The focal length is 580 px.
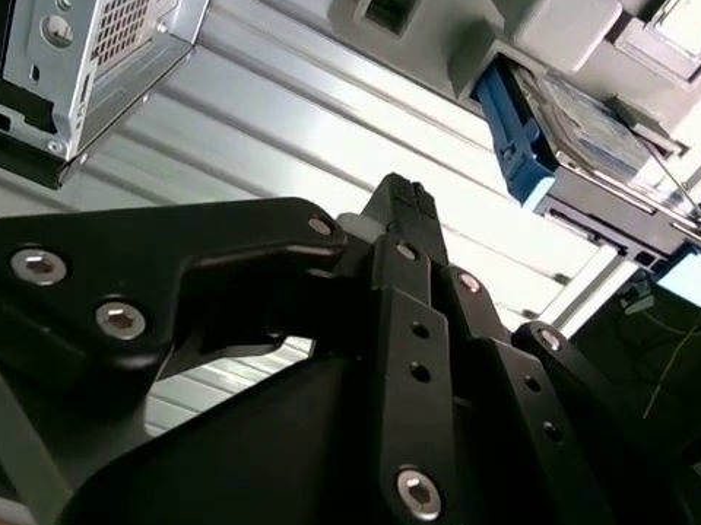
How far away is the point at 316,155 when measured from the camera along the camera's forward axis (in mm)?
380

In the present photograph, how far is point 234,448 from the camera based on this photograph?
0.069 meters

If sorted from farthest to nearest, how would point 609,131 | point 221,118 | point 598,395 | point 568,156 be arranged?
point 221,118 > point 609,131 > point 568,156 > point 598,395

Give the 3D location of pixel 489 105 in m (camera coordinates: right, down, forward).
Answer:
(0.068, -0.077, 0.279)

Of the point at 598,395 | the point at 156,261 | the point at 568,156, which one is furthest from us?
the point at 568,156

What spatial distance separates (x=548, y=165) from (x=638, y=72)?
166 millimetres

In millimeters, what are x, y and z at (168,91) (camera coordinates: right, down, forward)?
(-113, -107, 360)

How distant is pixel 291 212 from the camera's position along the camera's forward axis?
0.373ft

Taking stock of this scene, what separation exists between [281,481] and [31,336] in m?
0.034

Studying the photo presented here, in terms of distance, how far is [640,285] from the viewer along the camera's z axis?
1399 mm

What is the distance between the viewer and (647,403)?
1628 millimetres

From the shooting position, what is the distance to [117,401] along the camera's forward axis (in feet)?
0.237

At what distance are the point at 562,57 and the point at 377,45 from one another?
0.162 m

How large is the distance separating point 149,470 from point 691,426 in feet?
6.479

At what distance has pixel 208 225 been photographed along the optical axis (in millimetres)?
98

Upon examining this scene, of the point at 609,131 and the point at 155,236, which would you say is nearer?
the point at 155,236

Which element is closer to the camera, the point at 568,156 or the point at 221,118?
the point at 568,156

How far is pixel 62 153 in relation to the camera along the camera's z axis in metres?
0.202

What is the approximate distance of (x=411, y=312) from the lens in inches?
3.89

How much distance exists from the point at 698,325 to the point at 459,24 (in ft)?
4.758

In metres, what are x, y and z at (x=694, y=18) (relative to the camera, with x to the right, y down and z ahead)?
(0.184, -0.131, 0.298)
